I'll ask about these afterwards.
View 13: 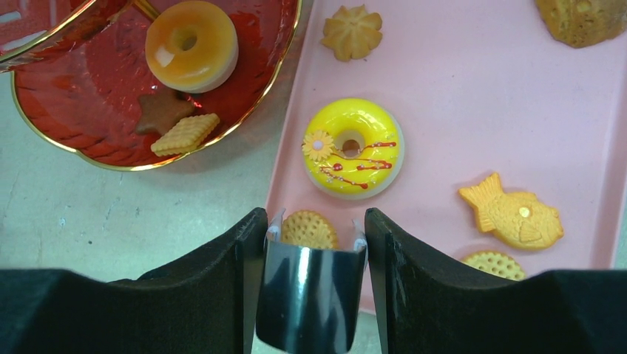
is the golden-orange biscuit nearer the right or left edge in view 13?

right

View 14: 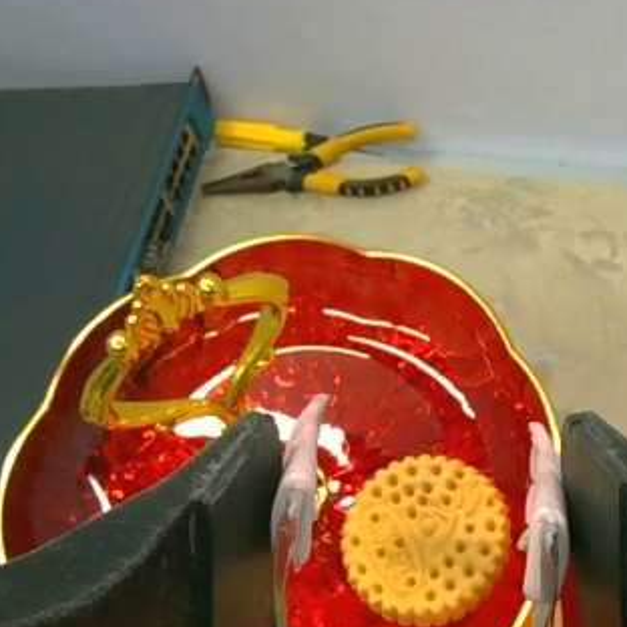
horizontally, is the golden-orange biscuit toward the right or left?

right

